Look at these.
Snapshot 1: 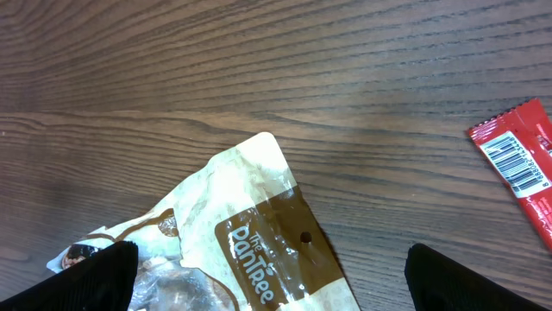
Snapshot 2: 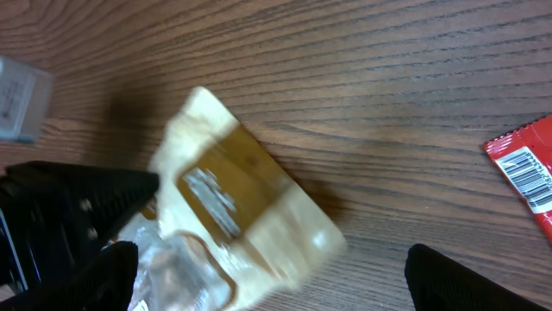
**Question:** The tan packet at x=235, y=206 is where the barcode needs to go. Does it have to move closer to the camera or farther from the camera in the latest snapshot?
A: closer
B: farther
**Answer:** B: farther

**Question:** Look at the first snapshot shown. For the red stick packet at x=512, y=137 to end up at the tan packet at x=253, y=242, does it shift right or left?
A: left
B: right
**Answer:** A: left

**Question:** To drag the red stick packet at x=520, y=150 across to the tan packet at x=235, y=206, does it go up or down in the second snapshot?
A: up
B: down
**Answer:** B: down

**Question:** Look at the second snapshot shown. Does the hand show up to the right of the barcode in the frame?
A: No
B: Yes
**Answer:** A: No

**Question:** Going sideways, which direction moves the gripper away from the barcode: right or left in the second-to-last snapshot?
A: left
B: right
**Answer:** A: left

